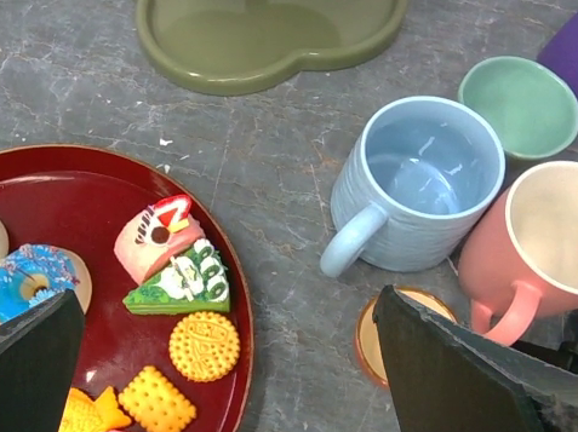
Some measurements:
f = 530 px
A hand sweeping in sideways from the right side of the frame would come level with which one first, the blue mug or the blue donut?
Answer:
the blue mug
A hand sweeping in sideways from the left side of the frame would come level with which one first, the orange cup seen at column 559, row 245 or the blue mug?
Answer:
the blue mug
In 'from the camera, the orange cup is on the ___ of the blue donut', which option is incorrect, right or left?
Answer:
left
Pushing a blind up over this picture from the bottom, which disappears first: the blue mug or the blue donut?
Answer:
the blue donut
